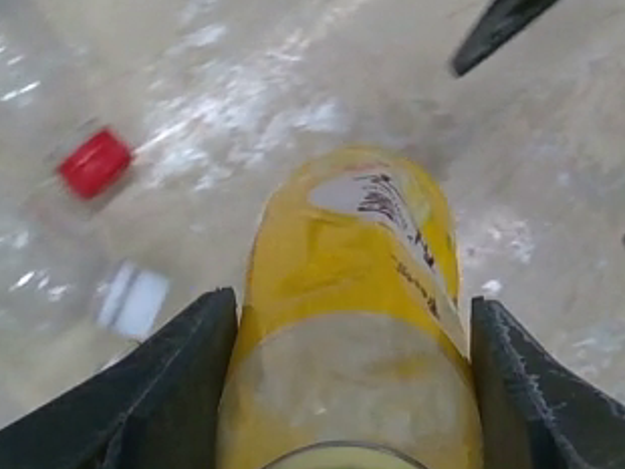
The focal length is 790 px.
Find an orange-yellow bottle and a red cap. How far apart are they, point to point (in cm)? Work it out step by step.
Orange-yellow bottle: at (349, 429), depth ≈ 10.6 cm
Red cap: at (103, 158), depth ≈ 34.6 cm
Difference across the image ≈ 13.0 cm
Depth difference = 34.6 - 10.6 = 24.0 cm
Distance = √(difference across the image² + depth difference²) = √(13.0² + 24.0²) = 27.3 cm
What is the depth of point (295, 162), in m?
0.413
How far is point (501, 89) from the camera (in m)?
0.451
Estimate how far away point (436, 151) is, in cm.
43.6
